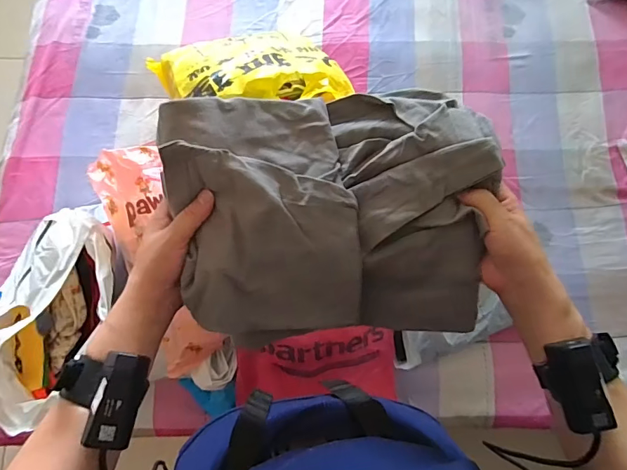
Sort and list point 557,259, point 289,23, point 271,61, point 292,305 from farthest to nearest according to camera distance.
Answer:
point 289,23
point 557,259
point 271,61
point 292,305

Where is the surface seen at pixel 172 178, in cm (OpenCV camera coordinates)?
(-12.9, -5.2, 37.8)

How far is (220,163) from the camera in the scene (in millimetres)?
369

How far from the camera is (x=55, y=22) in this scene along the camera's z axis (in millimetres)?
1069

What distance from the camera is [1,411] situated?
0.645 meters

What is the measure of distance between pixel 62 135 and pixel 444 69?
965 millimetres

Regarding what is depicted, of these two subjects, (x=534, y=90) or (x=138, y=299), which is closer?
(x=138, y=299)

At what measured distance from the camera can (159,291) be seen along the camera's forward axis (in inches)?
14.74

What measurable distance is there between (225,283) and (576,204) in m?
1.018

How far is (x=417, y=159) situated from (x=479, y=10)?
102.0cm

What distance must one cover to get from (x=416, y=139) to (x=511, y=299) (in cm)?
17.6

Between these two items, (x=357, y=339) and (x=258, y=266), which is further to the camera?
(x=357, y=339)

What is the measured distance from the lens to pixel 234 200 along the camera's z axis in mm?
384

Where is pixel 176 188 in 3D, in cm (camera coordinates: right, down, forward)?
(-12.7, -4.3, 38.2)

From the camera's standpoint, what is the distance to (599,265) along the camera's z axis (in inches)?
41.43

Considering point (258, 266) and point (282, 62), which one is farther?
point (282, 62)

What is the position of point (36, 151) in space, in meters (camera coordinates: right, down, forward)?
(-0.650, -0.197, 0.969)

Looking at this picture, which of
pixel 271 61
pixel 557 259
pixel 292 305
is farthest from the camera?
pixel 557 259

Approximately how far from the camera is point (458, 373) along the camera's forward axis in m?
0.928

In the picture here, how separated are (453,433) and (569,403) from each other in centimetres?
67.8

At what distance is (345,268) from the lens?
40.3 centimetres

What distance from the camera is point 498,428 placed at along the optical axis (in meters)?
0.903

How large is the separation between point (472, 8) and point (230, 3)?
0.670 metres
